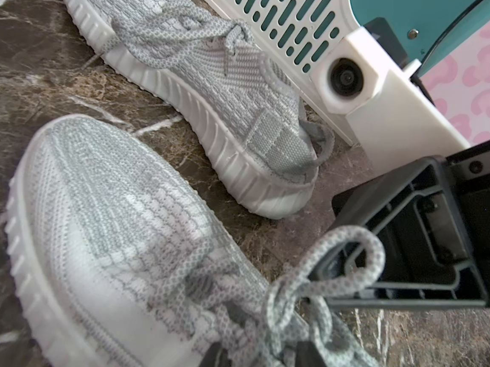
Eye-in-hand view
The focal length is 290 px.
For an arm entering from the right edge of the camera's view, which of the ribbed sole at (273, 198) or the shoe at (191, 56) is first in line?
the ribbed sole
Suppose a straight sweep across the picture passes the ribbed sole at (273, 198) and then the shoe at (191, 56). Does it end on the right or left side?
left
